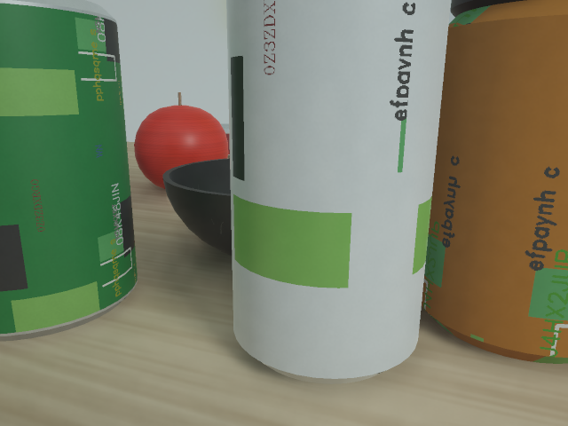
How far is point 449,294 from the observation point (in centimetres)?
15.2

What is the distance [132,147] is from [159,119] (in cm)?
32.3

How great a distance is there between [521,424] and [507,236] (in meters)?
0.05

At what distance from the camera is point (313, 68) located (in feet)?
0.35

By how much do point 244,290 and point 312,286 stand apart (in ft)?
0.08

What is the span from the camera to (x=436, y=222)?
0.15 meters

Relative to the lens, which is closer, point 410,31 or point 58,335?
point 410,31

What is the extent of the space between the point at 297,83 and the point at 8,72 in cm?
8.6

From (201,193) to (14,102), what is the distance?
3.01 inches

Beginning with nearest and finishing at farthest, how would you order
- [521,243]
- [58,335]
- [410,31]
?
1. [410,31]
2. [521,243]
3. [58,335]

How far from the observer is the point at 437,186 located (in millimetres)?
154

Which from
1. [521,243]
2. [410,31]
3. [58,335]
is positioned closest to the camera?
[410,31]

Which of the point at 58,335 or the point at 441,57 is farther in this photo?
the point at 58,335

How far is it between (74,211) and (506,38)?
140mm

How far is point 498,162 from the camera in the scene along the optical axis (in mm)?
132

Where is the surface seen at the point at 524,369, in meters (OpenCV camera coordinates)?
(0.074, 0.048, 0.141)

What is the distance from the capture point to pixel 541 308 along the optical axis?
5.29 inches

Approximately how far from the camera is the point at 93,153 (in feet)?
0.51

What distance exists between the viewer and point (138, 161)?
35.5cm

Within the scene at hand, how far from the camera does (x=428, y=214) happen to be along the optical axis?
0.426ft

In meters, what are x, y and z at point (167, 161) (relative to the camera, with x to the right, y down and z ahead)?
(-0.086, -0.038, 0.339)

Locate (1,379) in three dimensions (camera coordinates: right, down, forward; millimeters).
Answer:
(-83, 49, 134)
